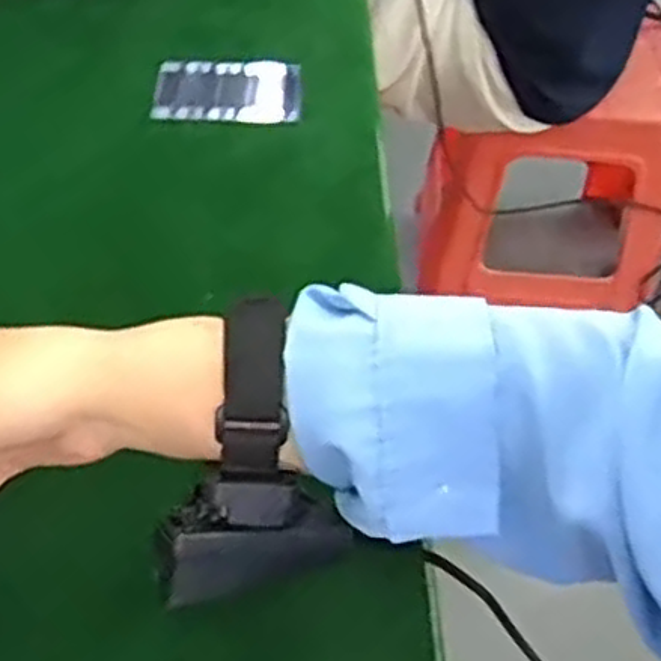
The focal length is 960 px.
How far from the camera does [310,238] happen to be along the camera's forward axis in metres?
0.570

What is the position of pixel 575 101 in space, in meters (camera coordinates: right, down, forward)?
(0.265, -0.248, 1.018)

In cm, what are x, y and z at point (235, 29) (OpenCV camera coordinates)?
(-6.9, -22.2, 69.4)

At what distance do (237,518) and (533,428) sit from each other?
11.3cm

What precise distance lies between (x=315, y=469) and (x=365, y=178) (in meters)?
0.266

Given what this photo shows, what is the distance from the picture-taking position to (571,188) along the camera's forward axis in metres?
1.637

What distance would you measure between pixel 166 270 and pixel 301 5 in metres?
0.258

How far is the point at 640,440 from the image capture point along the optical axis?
335 mm

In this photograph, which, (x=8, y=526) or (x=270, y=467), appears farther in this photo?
(x=8, y=526)

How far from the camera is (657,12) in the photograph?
1226mm

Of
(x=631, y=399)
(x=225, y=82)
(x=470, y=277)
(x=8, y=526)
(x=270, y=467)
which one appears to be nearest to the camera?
(x=631, y=399)

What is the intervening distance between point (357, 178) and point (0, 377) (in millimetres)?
290

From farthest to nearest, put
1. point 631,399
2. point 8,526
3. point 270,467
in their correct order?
point 8,526, point 270,467, point 631,399

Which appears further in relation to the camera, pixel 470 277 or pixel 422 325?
pixel 470 277

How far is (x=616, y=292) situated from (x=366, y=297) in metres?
0.997

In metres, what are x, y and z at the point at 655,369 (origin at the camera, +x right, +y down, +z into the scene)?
(0.116, 0.013, 0.342)

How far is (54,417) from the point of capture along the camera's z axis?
36.6cm

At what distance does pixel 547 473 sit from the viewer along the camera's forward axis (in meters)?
0.355

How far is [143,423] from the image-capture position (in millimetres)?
371

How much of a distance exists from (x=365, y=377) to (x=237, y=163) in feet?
0.945

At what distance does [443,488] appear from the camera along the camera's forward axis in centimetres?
36.5

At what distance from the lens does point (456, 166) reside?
1.231 meters
